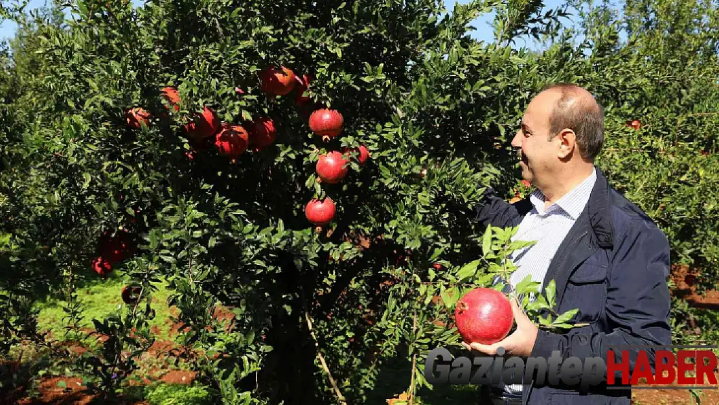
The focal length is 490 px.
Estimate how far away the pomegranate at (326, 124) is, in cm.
236.7
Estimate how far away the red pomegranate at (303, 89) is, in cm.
246.9
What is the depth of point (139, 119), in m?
1.99
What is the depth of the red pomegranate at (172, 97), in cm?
206.1
